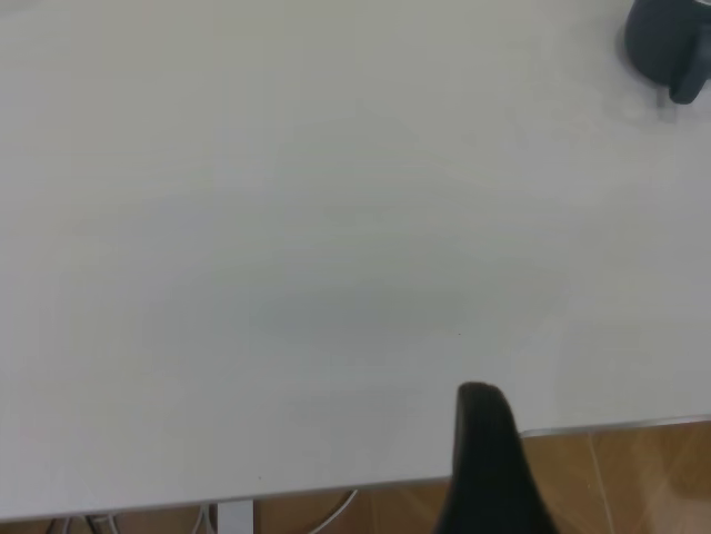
Question: Along the camera's optical axis, how much farther is the spot at pixel (58, 162) than the spot at pixel (73, 428)?
Answer: Approximately 93 millimeters.

